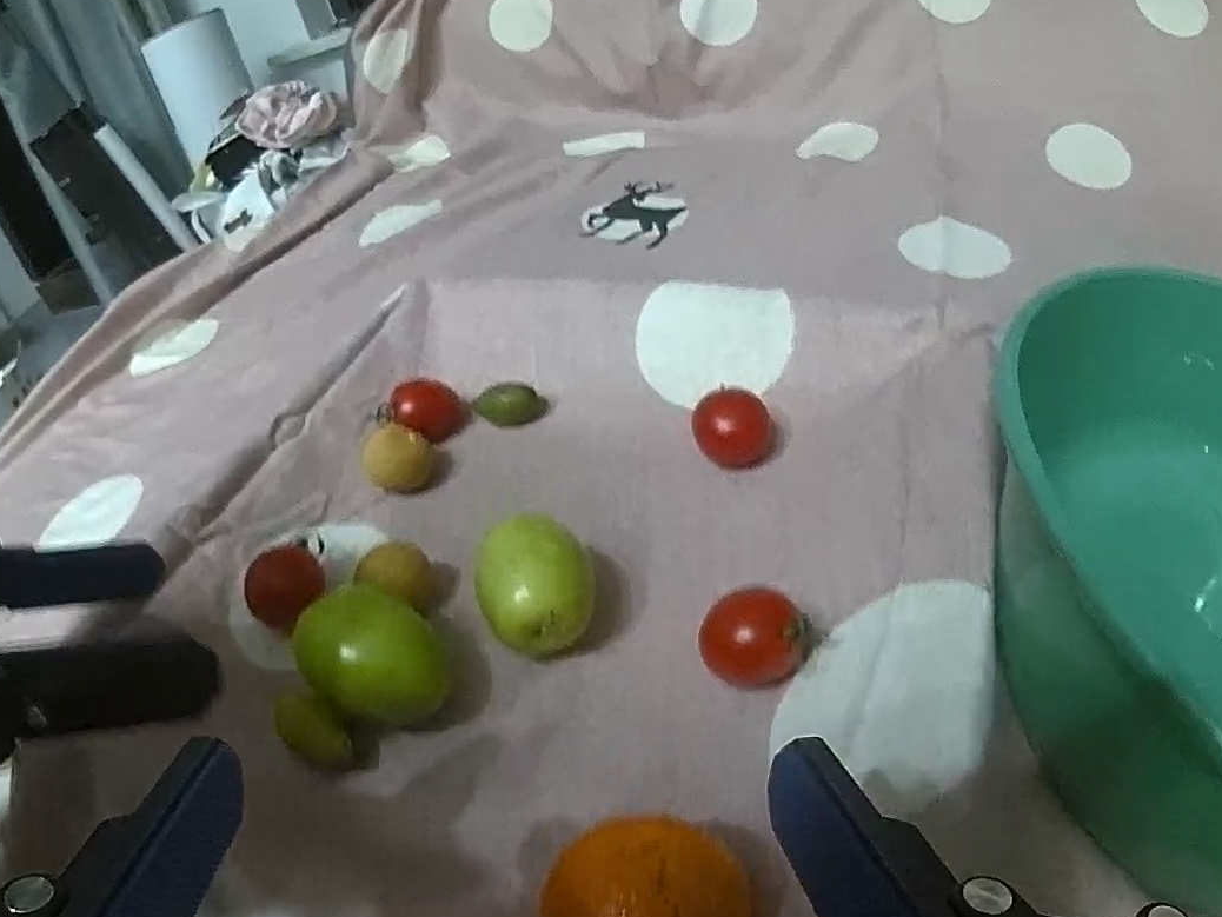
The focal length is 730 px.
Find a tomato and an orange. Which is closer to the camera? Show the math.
Tomato: at (756, 639), depth ≈ 18.0 cm
Orange: at (644, 910), depth ≈ 12.2 cm
Comparison: 12.2 < 18.0
Answer: orange
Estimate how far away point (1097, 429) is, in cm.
18.5
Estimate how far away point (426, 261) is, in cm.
43.8
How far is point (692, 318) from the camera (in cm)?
29.0
